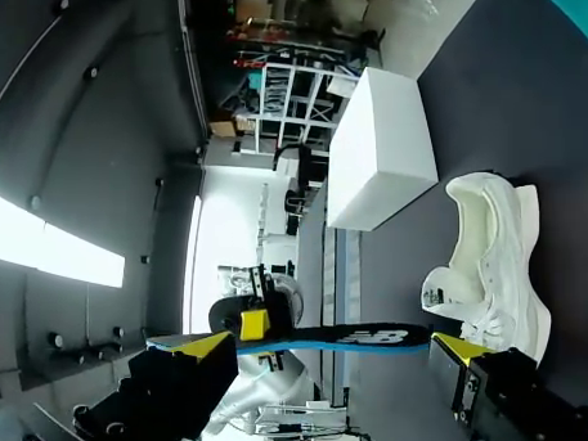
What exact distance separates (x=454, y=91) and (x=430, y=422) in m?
0.677

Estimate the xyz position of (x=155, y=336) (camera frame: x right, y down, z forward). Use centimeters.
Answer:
(-267.4, 206.3, 424.1)

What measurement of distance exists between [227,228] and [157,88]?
278.9 cm

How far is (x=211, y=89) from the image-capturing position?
3.391 metres

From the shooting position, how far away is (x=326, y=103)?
4.159 m

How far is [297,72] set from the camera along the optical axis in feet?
11.423

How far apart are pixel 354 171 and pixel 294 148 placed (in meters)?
3.503

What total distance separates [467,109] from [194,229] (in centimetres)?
497.9

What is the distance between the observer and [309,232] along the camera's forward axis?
2.069 meters

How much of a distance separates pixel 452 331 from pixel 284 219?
429.2 centimetres

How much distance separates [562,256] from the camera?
19.3 centimetres

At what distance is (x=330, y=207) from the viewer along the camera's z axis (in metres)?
0.823

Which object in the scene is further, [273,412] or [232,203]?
[232,203]

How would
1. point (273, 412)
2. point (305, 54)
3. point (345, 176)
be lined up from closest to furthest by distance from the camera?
point (345, 176) → point (273, 412) → point (305, 54)

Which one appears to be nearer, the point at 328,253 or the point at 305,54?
the point at 328,253

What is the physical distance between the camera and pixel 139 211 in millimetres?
4150

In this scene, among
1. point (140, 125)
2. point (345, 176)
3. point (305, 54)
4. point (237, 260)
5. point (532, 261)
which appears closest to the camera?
point (532, 261)

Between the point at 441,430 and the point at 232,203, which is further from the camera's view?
the point at 232,203

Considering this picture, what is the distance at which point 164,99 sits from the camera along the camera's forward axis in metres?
3.603

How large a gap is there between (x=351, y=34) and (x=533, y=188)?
4771mm

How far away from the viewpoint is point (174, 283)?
4555 millimetres

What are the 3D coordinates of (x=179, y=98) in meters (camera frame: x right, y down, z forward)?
(-1.848, -1.916, 3.681)

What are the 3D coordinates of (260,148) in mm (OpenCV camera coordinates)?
(-673, -1402, 5135)
